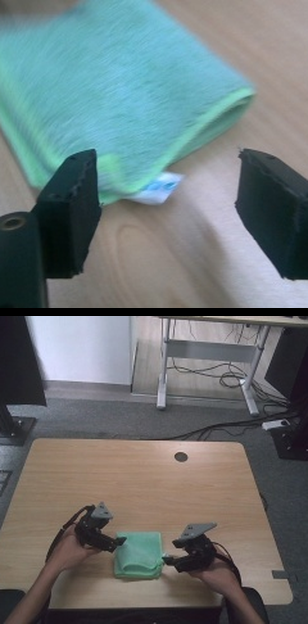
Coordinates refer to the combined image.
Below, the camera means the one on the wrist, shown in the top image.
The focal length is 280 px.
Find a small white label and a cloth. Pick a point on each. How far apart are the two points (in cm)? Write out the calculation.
Small white label: at (159, 189), depth ≈ 14.1 cm
Cloth: at (110, 96), depth ≈ 16.2 cm
Difference in the image plane ≈ 5.8 cm
Depth difference = 16.2 - 14.1 = 2.1 cm
Total distance = sqrt(difference in the image plane^2 + depth difference^2) = sqrt(5.8^2 + 2.1^2) = 6.2 cm
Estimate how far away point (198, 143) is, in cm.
15.8
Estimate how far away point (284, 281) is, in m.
0.127
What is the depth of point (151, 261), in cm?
13.7
